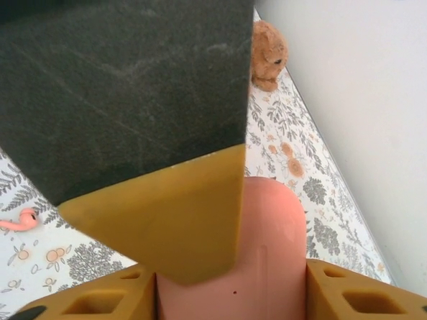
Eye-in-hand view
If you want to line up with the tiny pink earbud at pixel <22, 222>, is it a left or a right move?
left

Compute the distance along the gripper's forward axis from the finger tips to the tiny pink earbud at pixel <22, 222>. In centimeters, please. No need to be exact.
16 centimeters

